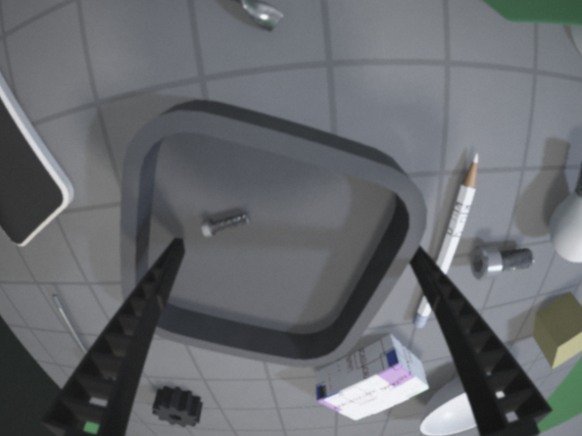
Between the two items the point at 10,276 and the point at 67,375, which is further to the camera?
the point at 67,375

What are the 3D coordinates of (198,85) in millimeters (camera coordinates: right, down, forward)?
(-36, -52, 117)

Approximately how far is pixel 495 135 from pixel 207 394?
0.861 feet

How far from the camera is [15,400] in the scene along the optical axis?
0.36 meters

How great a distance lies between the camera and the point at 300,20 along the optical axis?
0.345ft

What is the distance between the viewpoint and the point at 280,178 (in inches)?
5.28

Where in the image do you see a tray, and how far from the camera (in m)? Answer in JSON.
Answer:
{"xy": [292, 239], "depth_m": 0.149}

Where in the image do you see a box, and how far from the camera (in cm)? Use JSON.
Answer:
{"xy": [371, 379], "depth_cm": 17.5}

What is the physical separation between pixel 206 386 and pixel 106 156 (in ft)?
0.60

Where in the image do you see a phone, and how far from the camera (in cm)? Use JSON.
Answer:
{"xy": [3, 145], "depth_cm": 11.5}

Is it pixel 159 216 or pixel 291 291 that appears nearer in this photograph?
pixel 159 216

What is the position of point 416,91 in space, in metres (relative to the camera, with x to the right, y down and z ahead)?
(0.051, -0.051, 0.118)

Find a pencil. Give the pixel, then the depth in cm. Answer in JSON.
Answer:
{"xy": [451, 233], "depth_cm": 14.5}

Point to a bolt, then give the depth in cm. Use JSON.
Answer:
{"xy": [224, 224], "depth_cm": 13.8}

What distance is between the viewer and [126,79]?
113 millimetres

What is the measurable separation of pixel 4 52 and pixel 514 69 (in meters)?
0.24

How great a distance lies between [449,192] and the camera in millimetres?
141

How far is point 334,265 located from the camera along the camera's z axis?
0.517 ft

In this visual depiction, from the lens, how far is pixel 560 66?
0.11 m

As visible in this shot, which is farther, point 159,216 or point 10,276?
point 10,276

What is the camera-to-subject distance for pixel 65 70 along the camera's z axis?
10.8cm

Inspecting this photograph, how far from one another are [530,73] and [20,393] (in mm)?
766

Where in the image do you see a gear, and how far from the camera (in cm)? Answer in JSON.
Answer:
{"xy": [178, 405], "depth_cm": 21.3}
